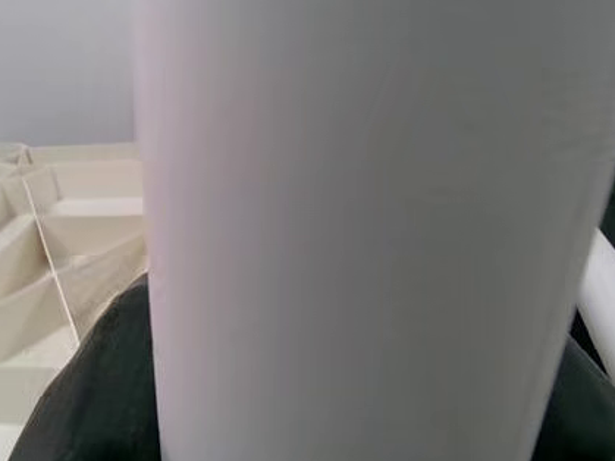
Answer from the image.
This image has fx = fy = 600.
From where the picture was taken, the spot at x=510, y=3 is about 0.049 m away.
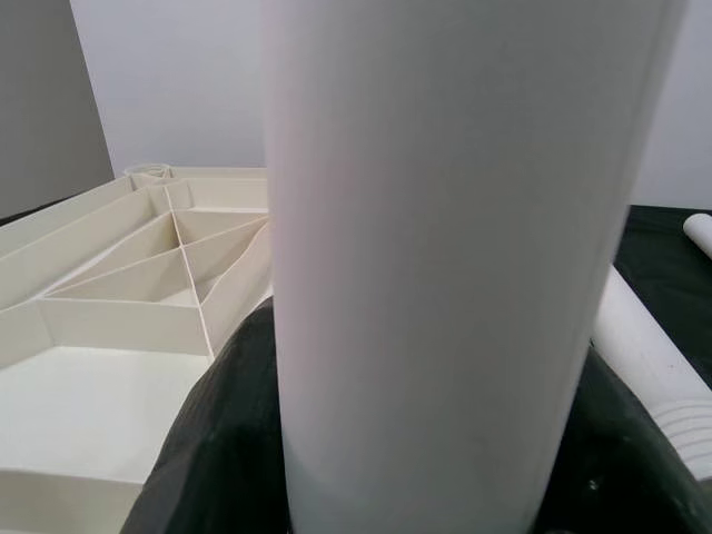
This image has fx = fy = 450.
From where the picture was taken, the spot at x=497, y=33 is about 0.043 m away.
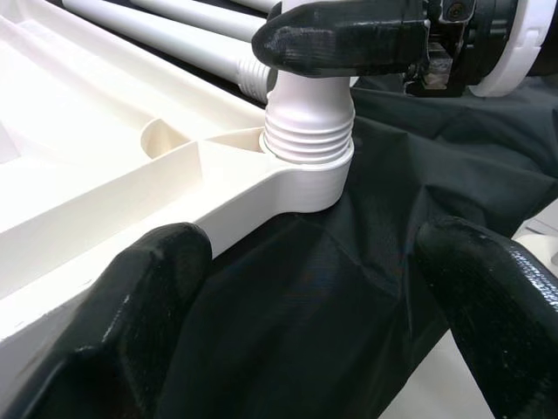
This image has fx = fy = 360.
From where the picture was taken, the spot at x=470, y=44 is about 0.127 m away.
